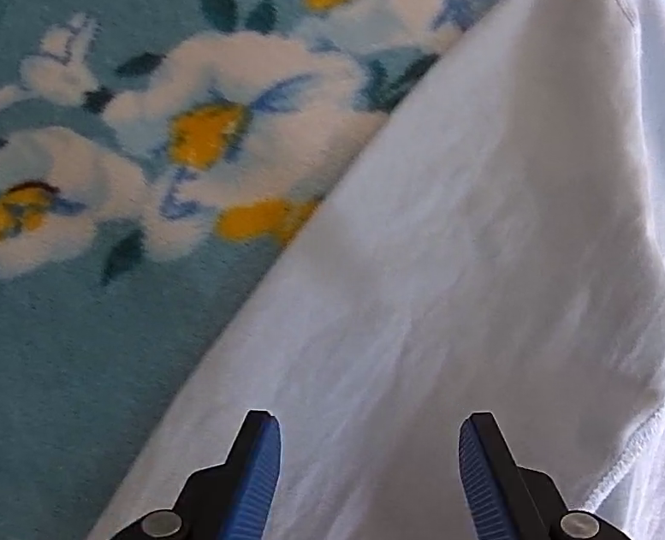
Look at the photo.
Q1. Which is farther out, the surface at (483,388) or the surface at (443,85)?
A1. surface at (443,85)

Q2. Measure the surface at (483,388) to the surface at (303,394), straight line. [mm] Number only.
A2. 50

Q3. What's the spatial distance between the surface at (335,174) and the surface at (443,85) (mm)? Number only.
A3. 48

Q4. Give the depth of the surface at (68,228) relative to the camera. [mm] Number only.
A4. 145

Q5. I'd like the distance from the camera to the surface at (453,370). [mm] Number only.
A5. 144

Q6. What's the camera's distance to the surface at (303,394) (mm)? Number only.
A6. 142

